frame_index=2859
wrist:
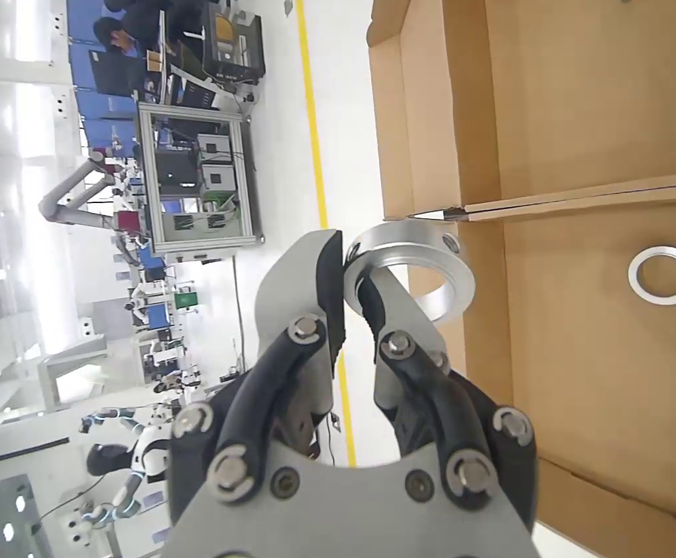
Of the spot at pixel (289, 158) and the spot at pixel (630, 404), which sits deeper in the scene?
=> The spot at pixel (289, 158).
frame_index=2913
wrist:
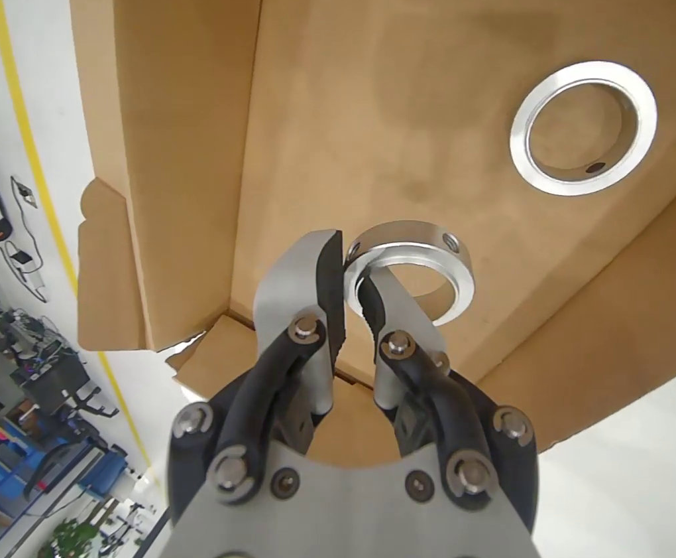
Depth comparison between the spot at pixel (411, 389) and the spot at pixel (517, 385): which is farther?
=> The spot at pixel (517, 385) lies farther out.
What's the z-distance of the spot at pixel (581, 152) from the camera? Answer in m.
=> Depth: 0.12 m.
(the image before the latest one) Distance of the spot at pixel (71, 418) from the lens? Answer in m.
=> The depth is 5.10 m.
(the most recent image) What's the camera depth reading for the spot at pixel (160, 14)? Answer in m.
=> Depth: 0.11 m.
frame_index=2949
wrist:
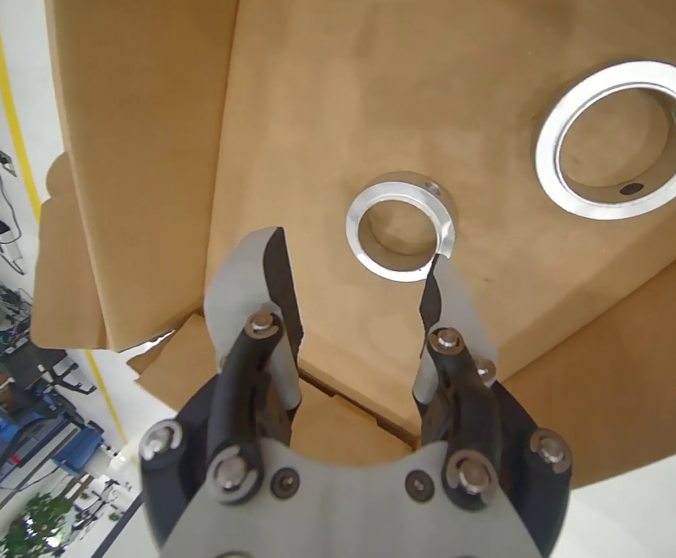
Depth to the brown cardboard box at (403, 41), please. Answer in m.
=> The brown cardboard box at (403, 41) sits about 0.11 m away.
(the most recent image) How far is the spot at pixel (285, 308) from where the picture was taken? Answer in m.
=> It's roughly 0.11 m from the lens.
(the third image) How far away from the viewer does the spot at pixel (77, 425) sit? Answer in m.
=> 4.07 m from the camera.
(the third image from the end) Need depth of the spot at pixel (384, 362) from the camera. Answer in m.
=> Maybe 0.09 m.
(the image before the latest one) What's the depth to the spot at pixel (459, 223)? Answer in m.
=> About 0.16 m from the camera.
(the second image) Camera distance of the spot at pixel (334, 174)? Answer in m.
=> Somewhere near 0.17 m.
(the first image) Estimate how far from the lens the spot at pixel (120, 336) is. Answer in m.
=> It's 5.98 m away.
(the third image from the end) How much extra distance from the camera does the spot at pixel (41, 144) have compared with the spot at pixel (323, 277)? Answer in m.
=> Looks like 4.80 m.
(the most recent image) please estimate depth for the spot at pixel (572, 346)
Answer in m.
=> 0.14 m, roughly.
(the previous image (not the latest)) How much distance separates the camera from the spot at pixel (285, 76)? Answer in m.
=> It's roughly 0.15 m from the lens.
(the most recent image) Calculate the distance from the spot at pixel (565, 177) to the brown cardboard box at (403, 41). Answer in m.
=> Looks like 0.07 m.
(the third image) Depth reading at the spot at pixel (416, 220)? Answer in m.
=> Roughly 0.14 m.
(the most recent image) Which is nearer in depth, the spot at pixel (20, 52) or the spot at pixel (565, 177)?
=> Pretty sure it's the spot at pixel (565, 177).
